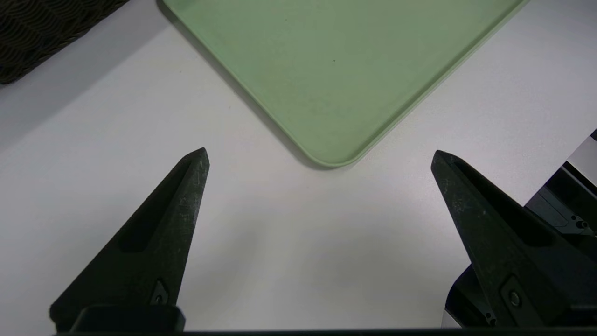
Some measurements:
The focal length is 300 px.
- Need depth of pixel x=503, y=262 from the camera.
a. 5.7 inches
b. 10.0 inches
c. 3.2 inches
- c. 3.2 inches
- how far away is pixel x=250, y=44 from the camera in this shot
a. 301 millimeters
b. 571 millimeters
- a. 301 millimeters
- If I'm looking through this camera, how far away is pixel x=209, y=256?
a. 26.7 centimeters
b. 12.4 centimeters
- a. 26.7 centimeters
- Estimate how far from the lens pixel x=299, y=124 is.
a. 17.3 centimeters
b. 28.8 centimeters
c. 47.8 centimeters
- b. 28.8 centimeters
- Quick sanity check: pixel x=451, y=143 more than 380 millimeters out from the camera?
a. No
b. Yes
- a. No
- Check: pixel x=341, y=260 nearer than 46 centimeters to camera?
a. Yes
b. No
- a. Yes
